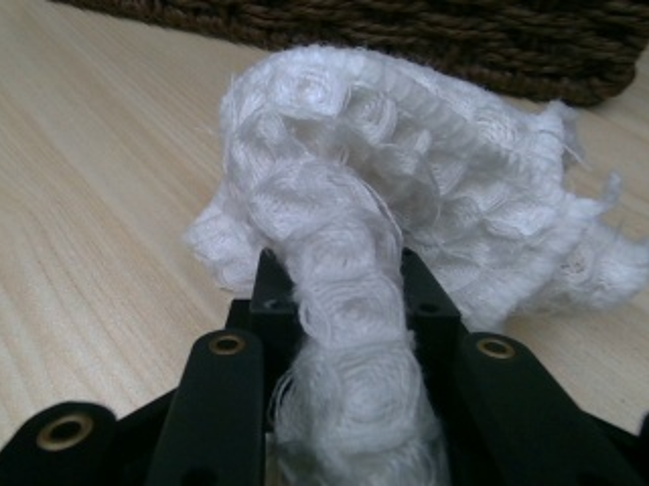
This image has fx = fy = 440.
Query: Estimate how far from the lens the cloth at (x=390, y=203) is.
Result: 9.4 centimetres.
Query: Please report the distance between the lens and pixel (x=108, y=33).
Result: 18.9 centimetres.
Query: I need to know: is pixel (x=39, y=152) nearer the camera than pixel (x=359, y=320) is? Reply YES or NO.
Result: NO.
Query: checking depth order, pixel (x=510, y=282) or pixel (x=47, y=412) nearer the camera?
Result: Pixel (x=47, y=412).
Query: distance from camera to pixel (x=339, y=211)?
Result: 8.2 centimetres.
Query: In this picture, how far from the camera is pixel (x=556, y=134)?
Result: 9.9 centimetres.
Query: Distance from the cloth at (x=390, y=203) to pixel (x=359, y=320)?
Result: 3.2 centimetres.
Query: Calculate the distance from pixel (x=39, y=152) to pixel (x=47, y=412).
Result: 12.9 centimetres.
